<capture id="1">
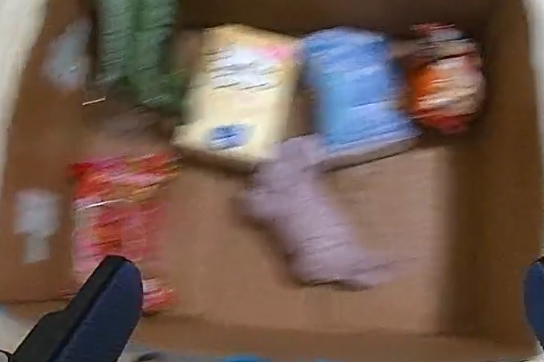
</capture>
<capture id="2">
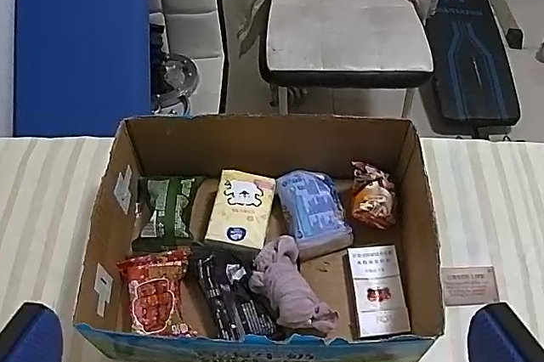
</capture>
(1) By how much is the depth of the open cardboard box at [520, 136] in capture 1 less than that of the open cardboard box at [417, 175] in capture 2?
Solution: 0.236 m
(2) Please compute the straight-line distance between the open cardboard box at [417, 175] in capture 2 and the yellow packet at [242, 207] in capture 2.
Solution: approx. 0.195 m
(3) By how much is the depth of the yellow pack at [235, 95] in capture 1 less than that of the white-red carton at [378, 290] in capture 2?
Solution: 0.206 m
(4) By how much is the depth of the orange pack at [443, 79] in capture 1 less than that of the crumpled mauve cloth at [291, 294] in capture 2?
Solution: 0.171 m
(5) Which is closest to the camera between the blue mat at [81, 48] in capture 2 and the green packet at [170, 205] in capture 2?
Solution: the green packet
